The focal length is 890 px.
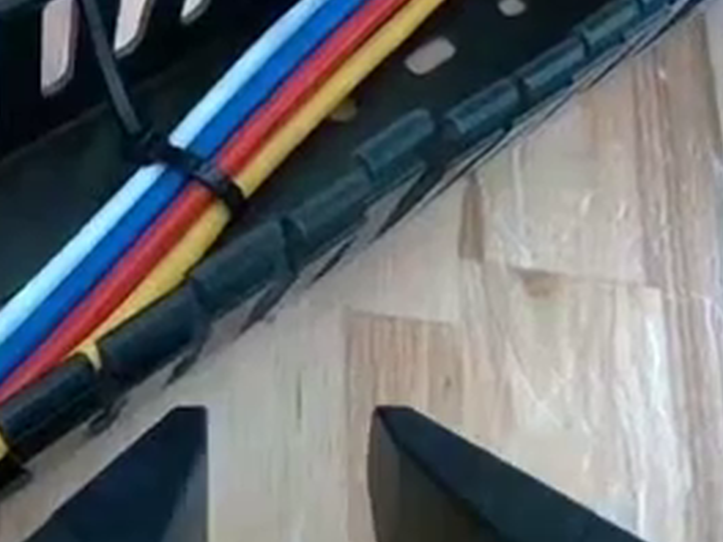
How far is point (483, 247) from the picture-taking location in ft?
0.592

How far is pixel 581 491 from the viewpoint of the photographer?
16.7 centimetres

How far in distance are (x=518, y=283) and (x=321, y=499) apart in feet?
0.196

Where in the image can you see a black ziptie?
(176,168)

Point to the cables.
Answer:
[245,124]

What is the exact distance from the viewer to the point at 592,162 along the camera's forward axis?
0.197 metres

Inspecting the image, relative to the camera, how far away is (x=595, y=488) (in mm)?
168

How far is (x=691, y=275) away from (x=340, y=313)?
0.077m

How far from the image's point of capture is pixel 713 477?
0.177m

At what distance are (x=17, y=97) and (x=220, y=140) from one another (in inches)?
1.25

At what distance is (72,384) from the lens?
93 mm

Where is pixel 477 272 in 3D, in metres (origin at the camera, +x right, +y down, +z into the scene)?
(0.022, 0.000, 0.178)

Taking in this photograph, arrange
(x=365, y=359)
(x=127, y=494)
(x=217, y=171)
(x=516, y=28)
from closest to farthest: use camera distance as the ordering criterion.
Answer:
1. (x=127, y=494)
2. (x=217, y=171)
3. (x=365, y=359)
4. (x=516, y=28)

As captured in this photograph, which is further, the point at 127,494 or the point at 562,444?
the point at 562,444

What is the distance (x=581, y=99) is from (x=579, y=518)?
0.454 ft

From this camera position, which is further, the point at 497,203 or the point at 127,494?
the point at 497,203

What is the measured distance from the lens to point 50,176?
0.142m

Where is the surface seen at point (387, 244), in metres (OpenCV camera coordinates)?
(0.004, -0.005, 0.173)

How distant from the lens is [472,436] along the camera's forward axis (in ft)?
0.541
